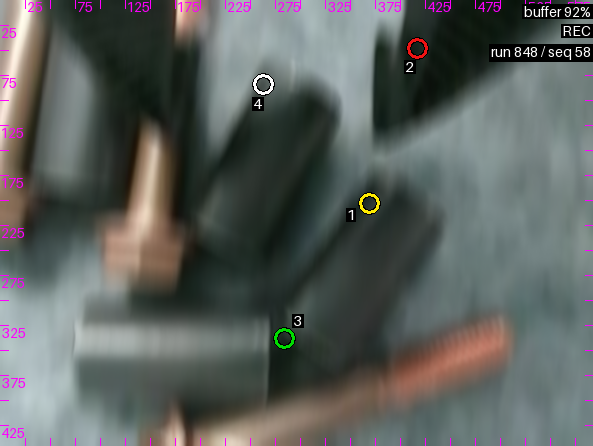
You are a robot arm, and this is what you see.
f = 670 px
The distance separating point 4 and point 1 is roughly 3 cm.
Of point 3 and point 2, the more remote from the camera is point 3.
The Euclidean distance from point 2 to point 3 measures 6 cm.
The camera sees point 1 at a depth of 12 cm.
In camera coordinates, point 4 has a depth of 12 cm.
